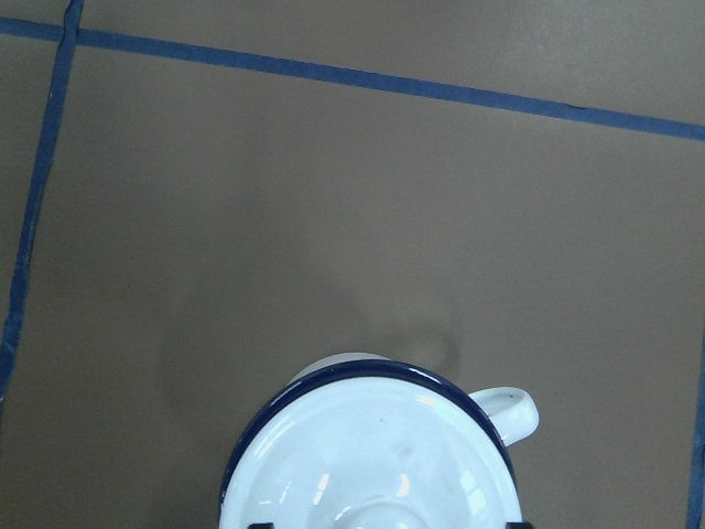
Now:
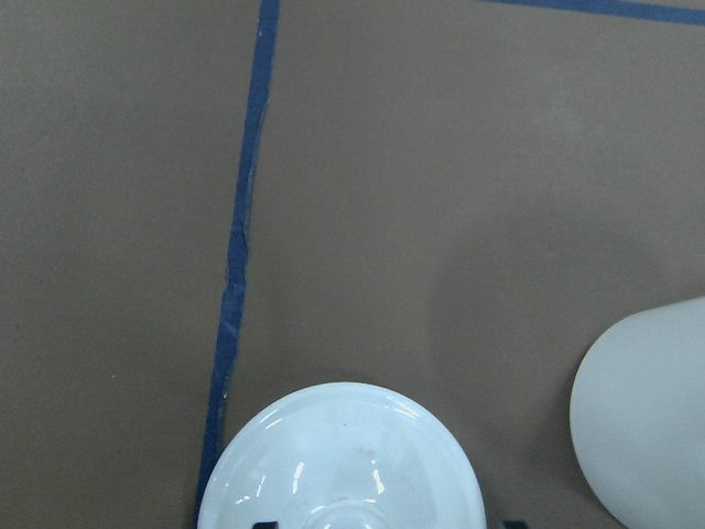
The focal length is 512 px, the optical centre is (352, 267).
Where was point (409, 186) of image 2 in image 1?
[165, 239]
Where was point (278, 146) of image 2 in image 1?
[58, 198]
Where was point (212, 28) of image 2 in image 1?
[10, 87]
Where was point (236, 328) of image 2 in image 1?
[14, 348]
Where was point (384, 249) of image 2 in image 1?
[138, 291]
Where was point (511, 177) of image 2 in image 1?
[253, 236]
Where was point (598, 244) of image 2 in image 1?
[317, 296]
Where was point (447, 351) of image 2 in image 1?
[179, 375]
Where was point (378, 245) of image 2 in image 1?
[133, 287]
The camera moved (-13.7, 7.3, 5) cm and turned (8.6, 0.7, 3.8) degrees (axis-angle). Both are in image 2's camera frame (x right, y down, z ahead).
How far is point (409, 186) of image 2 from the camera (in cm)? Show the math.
Match in image 1: (165, 239)
Lens distortion: small
Without the rotation = (165, 239) rotated by (-8.6, -0.7, -3.8) degrees = (158, 329)
Disparity in x = 158 − 409 = -251 px
Pixels from centre = 158 − 352 = -194 px
Depth = (focal length × move right − pixels from centre × move ahead) ÷ disparity = (512 × (-13.7) − (-194) × 5) ÷ (-251) = (-7014.4 − (-970)) ÷ (-251) = -6044.4 ÷ (-251) = 24.1 cm
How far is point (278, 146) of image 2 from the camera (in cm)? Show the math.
Match in image 1: (58, 198)
Lens distortion: small
Without the rotation = (58, 198) rotated by (-8.6, -0.7, -3.8) degrees = (50, 295)
Disparity in x = 50 − 278 = -228 px
Pixels from centre = 50 − 352 = -302 px
Depth = (focal length × move right − pixels from centre × move ahead) ÷ disparity = (512 × (-13.7) − (-302) × 5) ÷ (-228) = (-7014.4 − (-1510)) ÷ (-228) = -5504.4 ÷ (-228) = 24.1 cm
